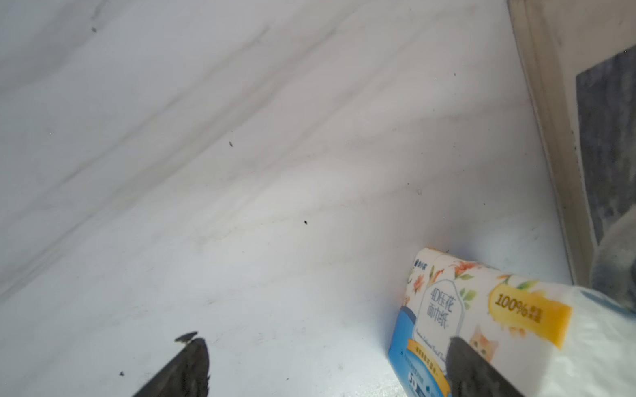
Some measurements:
Q1. What's the camera's distance to point <420, 357>?
A1. Looks like 162 millimetres.

Q2. What's the spatial distance between point <257, 89> and point <275, 85>?
A2. Around 14 millimetres.

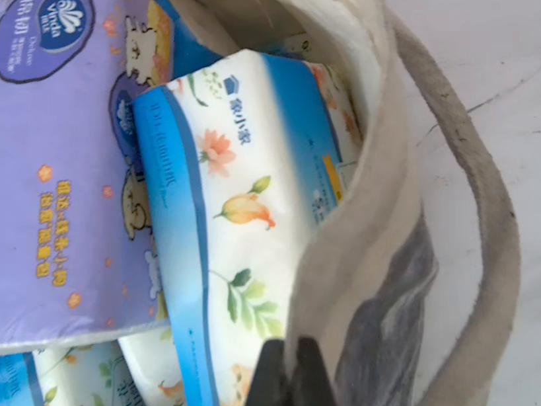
Q3. What's the camera's distance to point <229, 157>?
A3. Looks like 154 millimetres.

Q4. What's the spatial distance between point <203, 290> and point <161, 344>?
A4. Around 54 millimetres.

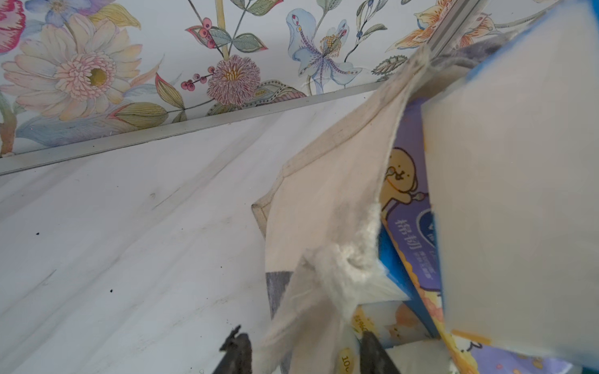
Q5. What's the camera's distance to point <146, 241>?
A5. Looks like 319 millimetres.

Q6. What's the spatial distance between point <410, 38> and point <95, 325>?
A6. Around 686 millimetres.

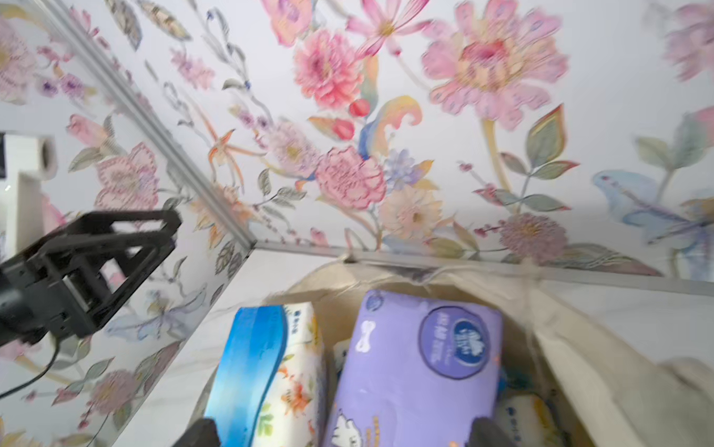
Q7. What's the camera's distance to point <89, 324>?
A7. Looks like 240 millimetres.

Q8. What's the spatial distance between point <284, 395> and point <129, 31>?
A8. Around 708 millimetres.

